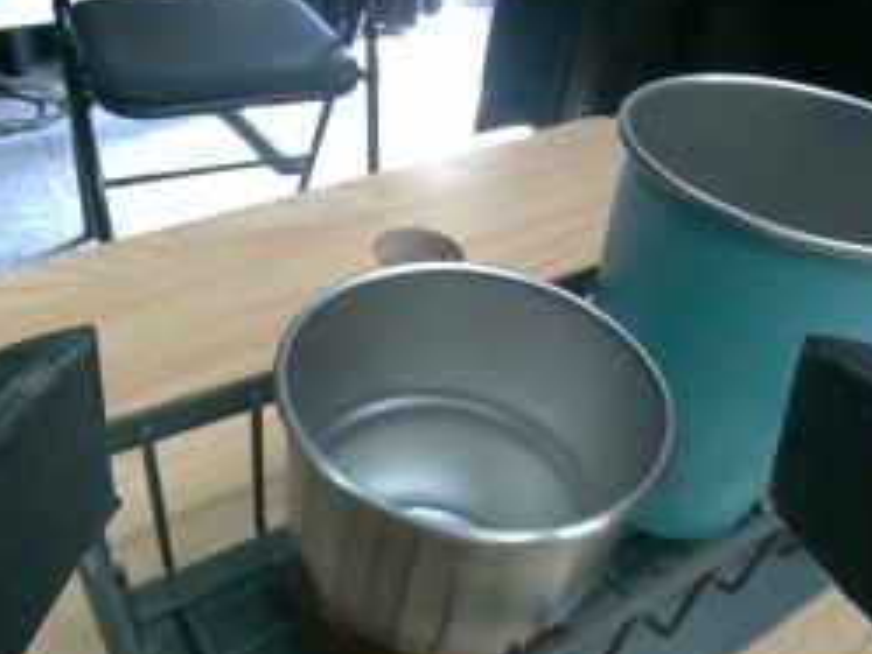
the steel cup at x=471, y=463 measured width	0.072m
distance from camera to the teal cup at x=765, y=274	0.159m
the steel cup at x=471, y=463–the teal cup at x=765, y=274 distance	0.080m
